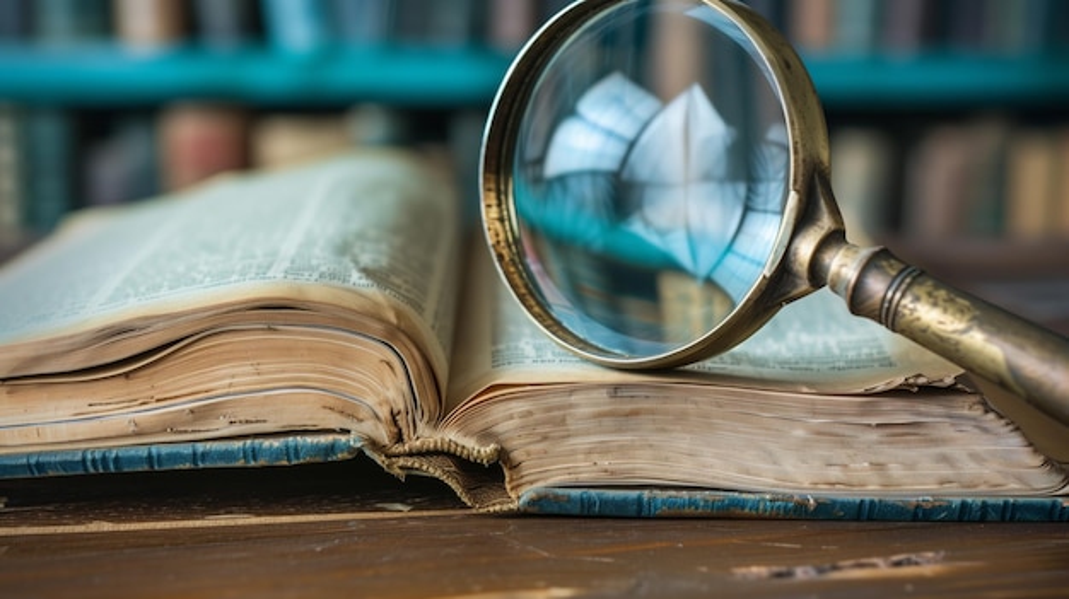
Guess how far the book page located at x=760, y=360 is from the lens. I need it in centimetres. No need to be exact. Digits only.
47
